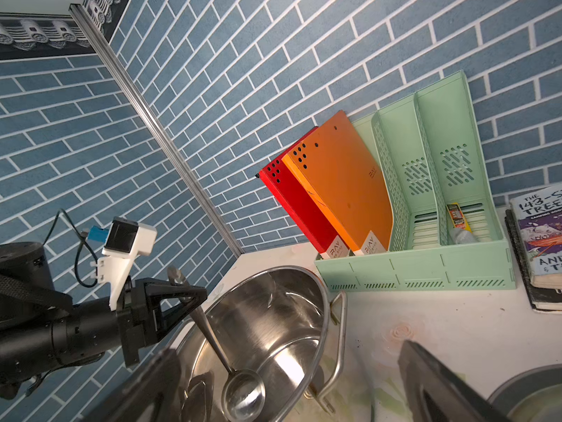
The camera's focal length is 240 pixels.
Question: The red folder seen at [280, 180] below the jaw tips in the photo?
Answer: No

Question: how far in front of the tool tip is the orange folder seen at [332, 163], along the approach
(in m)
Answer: 0.395 m

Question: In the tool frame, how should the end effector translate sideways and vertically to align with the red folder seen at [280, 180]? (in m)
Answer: Left 0.008 m and down 0.057 m

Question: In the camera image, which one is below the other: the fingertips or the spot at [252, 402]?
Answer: The spot at [252, 402]

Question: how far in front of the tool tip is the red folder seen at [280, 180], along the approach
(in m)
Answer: 0.385 m

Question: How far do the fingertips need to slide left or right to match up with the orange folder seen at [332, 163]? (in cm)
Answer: Right 9.3 cm

